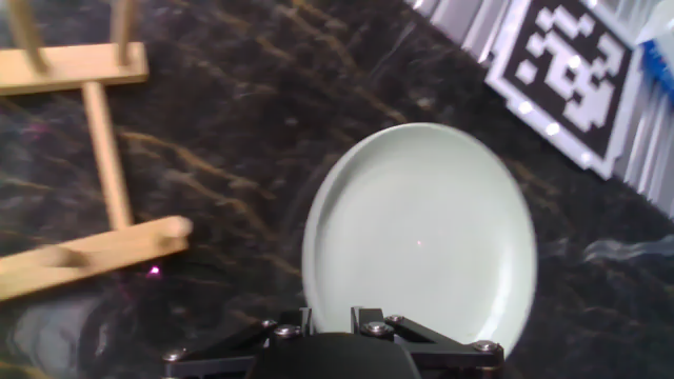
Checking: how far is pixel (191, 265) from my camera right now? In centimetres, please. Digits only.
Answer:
30.1
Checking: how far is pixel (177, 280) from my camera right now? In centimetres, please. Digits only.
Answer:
29.6
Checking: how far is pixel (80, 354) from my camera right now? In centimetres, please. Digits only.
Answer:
27.0
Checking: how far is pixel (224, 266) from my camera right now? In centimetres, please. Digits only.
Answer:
31.0
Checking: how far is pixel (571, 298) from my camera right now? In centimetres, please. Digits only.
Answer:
43.8
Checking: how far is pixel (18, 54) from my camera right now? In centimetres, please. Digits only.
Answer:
26.3
